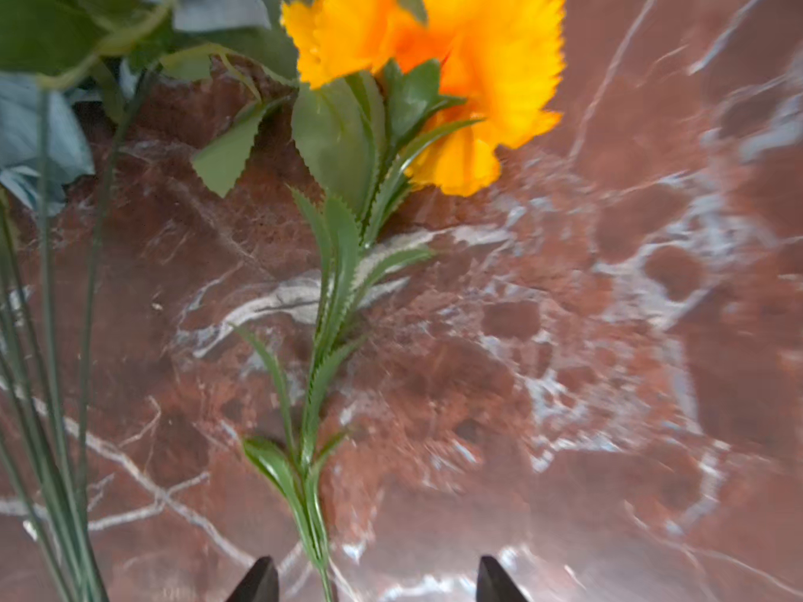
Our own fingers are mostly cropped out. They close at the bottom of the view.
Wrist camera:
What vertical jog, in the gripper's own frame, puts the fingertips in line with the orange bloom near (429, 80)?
Roughly 10 centimeters up.
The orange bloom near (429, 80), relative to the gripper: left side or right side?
For the orange bloom near (429, 80), it's right.
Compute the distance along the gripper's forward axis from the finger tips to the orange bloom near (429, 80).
7 centimeters or so.
